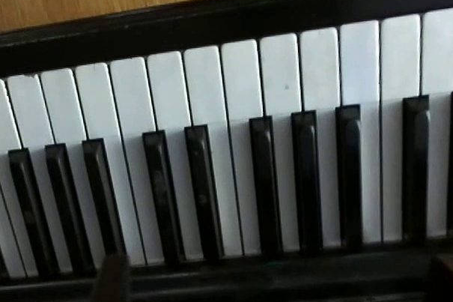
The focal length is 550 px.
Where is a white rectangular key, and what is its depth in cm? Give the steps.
Position in the image: (398, 28)
Opposite edges: (400, 16), (400, 240)
Size in pixels = 240 − 16 = 224 px
Actual size ≈ 14.4 cm
Distance = focal length × actual size / size in pixels = 550 × 14.4 / 224 = 35.4 cm
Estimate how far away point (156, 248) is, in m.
0.395
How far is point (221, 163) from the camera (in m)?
0.367
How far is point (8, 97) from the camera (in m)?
0.364
